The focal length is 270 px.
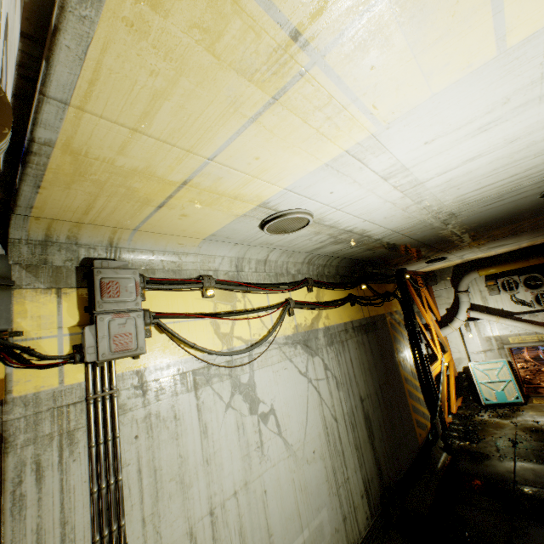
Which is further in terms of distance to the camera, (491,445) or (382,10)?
(491,445)

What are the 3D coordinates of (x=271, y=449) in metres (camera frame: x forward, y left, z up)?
(4.73, 0.01, -3.08)

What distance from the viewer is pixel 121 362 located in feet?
11.3

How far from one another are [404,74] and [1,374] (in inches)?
175

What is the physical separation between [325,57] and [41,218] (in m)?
3.14

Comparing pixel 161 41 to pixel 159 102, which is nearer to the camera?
pixel 161 41

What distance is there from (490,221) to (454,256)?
5.56 meters

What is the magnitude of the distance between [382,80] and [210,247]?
11.2 feet

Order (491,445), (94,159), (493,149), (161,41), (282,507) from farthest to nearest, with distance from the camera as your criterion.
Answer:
(491,445)
(282,507)
(493,149)
(94,159)
(161,41)

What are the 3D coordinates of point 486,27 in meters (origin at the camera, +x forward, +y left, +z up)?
(1.71, -1.35, 1.53)

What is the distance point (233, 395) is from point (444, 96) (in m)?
4.61

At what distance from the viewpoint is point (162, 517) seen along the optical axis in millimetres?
3314

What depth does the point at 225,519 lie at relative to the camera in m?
3.85

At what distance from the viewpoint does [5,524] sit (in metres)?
2.44

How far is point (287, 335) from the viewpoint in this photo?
19.1ft

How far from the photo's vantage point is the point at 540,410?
11891 millimetres

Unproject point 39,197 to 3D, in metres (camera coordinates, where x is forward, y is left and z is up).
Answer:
(2.57, 2.19, 0.70)

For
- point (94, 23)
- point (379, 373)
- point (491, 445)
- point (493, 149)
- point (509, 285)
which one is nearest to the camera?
point (94, 23)

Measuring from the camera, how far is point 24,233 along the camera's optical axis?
9.71 ft

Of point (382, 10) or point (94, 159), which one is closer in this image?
point (382, 10)

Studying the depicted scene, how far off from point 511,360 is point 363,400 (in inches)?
464

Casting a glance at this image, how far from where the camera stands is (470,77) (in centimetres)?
208

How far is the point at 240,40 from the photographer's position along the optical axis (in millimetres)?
1517
